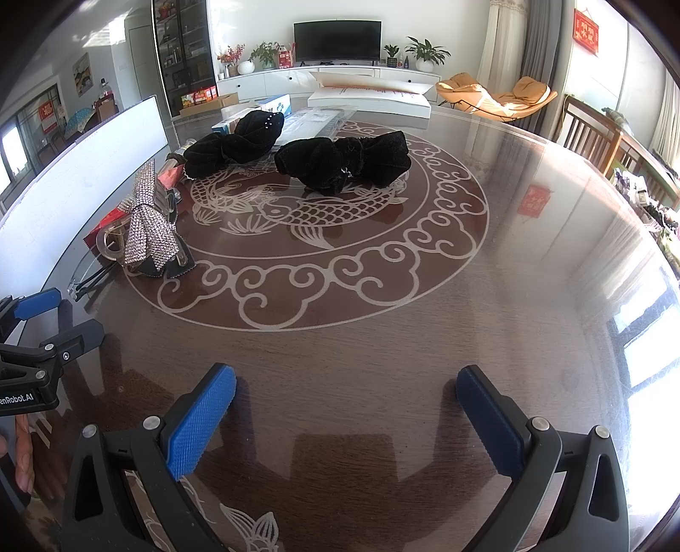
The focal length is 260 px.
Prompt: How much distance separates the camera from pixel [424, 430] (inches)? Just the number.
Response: 3.9

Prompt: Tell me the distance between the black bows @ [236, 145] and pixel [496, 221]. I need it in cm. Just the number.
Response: 24.5

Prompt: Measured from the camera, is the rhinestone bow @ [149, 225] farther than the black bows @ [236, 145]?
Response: No.

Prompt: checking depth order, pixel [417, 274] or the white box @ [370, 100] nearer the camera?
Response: pixel [417, 274]

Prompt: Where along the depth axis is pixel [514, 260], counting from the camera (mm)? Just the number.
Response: 158

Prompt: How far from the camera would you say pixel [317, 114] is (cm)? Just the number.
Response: 30.0

